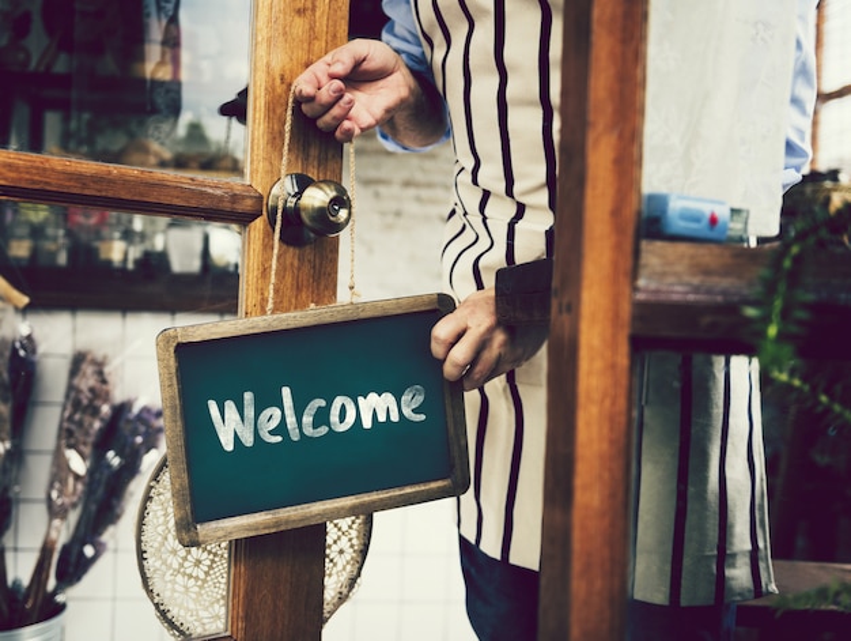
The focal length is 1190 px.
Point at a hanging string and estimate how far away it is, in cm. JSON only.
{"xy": [280, 210], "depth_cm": 117.0}
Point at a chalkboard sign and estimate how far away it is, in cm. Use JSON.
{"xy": [309, 417], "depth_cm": 109.2}
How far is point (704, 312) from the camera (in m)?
0.788
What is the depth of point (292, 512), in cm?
109.5
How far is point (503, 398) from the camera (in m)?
1.206
